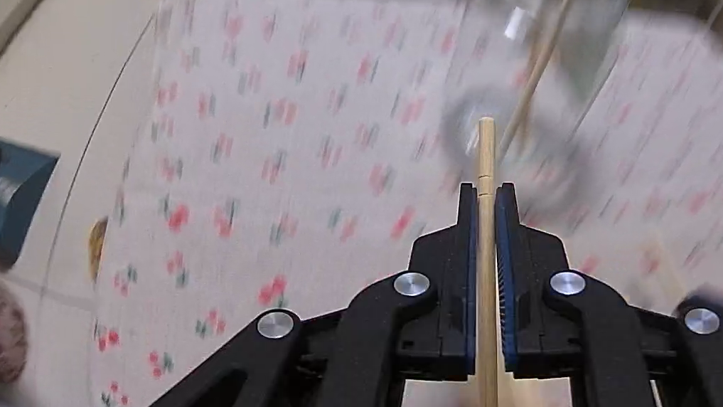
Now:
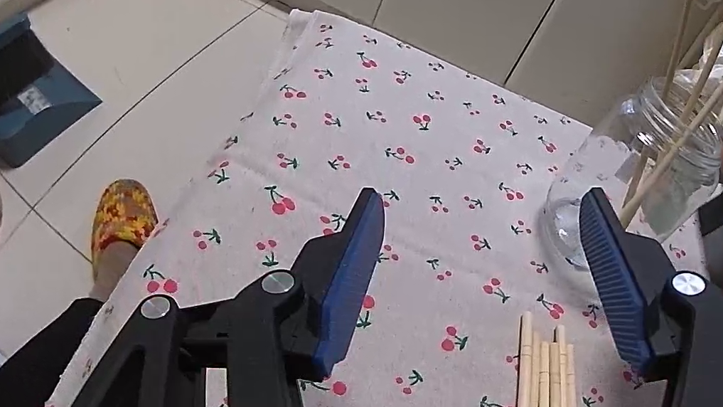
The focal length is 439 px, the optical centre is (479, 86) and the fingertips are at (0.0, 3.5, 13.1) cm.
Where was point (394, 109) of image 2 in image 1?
[267, 64]
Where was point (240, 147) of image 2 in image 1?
[132, 173]
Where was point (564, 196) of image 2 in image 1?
[468, 86]
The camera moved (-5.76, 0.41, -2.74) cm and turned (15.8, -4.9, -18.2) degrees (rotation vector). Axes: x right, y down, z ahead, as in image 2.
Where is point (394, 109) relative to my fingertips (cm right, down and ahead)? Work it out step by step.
Match in image 1: (267, 64)
Lens distortion: too large to triangulate
Depth by eye: about 30.2 cm
Right of the camera = (x - centre x) * depth / focal length = (394 - 479) * 30.2 / 439 = -5.8 cm
Down from the camera = (y - centre y) * depth / focal length = (109 - 86) * 30.2 / 439 = 1.6 cm
From the fingertips = (right, down, depth) - fingertips = (-5.8, 1.6, 30.2) - (0.0, 3.5, 13.1) = (-5.8, -1.9, 17.1) cm
Is that point where the fingertips would close? no
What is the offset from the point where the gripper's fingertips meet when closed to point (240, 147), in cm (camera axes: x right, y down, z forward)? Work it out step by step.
Match in image 1: (132, 173)
Lens distortion: too large to triangulate
Depth by eye: about 21.1 cm
Right of the camera: about -12.9 cm
Down from the camera: about 3.3 cm
From the fingertips = (right, down, depth) - fingertips = (-12.9, 3.3, 21.1) - (0.0, 3.5, 13.1) = (-12.9, -0.2, 8.0) cm
Is that point where the fingertips would close? no
